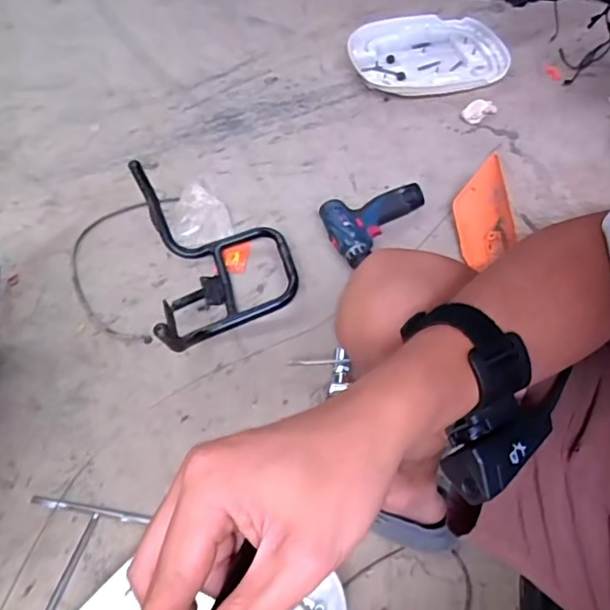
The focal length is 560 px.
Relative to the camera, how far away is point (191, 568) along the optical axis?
0.707 ft

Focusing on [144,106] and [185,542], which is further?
[144,106]

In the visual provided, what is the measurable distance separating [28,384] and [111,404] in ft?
0.426

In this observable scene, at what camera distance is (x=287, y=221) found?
1013mm

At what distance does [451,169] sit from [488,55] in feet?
1.271

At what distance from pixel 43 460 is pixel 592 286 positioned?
74.7cm

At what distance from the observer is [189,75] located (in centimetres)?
123.2

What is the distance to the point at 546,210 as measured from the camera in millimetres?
993

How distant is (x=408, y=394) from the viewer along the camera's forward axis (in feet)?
0.810

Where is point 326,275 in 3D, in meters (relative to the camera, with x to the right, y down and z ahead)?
(0.041, -0.049, 0.932)

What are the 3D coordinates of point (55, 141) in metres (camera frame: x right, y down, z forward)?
(-0.469, -0.315, 1.159)

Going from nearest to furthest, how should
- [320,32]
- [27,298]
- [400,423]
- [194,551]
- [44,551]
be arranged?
[194,551] → [400,423] → [44,551] → [27,298] → [320,32]

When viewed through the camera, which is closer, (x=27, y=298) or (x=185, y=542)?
(x=185, y=542)

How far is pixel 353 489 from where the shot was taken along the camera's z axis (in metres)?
0.228

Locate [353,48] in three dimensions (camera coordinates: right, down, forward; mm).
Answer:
(114, -570, 1234)

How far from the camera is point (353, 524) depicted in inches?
8.77

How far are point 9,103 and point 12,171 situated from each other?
0.209 m

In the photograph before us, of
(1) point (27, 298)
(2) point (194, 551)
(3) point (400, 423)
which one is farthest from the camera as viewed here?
(1) point (27, 298)

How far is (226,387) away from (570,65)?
3.559 ft

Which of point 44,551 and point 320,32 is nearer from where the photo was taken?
point 44,551

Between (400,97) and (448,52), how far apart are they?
0.207 meters

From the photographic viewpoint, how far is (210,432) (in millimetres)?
817

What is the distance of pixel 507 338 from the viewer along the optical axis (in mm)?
283
